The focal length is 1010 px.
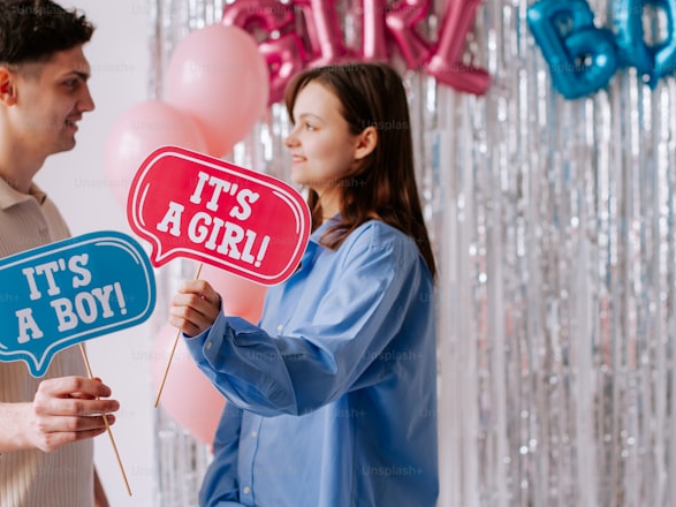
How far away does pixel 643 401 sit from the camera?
9.17 ft

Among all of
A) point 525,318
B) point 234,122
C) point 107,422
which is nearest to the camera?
point 107,422

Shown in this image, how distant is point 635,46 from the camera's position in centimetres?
272

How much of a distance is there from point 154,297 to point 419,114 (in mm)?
1558

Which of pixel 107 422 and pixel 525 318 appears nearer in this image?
pixel 107 422

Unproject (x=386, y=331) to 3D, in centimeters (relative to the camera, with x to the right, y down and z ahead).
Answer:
(7, 11, 148)

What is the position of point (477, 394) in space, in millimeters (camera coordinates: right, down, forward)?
(382, 387, 2757)

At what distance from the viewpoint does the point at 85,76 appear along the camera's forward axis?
1536 mm

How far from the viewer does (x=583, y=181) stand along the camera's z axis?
2.78 meters

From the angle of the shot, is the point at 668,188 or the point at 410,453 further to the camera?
the point at 668,188

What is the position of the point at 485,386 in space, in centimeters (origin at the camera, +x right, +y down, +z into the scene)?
(40, 37, 276)

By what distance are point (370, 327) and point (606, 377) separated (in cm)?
155

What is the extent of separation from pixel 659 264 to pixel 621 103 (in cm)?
46

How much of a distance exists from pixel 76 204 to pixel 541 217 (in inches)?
50.5

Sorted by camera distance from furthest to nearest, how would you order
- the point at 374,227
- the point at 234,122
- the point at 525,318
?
1. the point at 525,318
2. the point at 234,122
3. the point at 374,227

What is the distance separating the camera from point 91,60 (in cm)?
276

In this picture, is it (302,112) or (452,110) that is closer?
(302,112)

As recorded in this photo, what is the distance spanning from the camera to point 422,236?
161 centimetres

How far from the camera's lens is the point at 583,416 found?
9.15 feet

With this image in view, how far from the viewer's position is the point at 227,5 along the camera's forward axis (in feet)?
8.84

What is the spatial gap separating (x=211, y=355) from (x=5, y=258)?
29cm

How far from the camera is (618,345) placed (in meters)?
2.79

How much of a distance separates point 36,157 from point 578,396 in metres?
1.80
